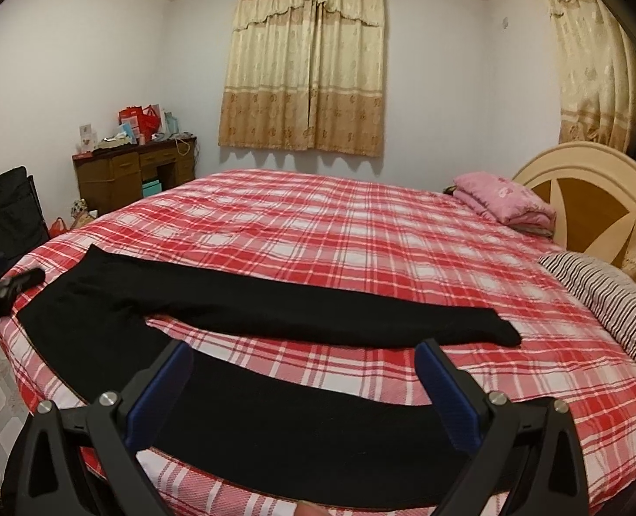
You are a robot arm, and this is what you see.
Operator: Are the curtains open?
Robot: No, the curtains by the desk and headboard are drawn closed.
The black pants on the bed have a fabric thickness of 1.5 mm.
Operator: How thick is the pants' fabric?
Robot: The pants' fabric is 1.5 mm thick.
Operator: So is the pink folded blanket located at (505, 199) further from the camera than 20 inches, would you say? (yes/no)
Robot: yes
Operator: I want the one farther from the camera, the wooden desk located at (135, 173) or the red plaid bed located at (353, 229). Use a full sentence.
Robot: Comparing the red plaid bed located at (353, 229) and the wooden desk located at (135, 173), the more distant object is the wooden desk.
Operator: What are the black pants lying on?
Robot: They are lying on a bed with a red and white plaid cover.
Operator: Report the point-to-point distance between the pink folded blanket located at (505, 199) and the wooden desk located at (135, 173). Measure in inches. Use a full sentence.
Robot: As the crow flies, the pink folded blanket located at (505, 199) to the wooden desk located at (135, 173) is 96.7 inches.
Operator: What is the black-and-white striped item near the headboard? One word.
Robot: Pillow
